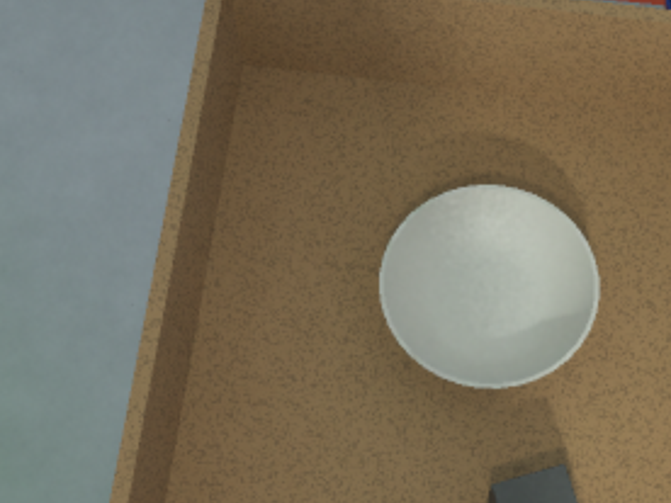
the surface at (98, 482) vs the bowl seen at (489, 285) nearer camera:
The bowl seen at (489, 285).
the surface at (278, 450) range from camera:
104.5 cm.
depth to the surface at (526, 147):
113.0 cm.
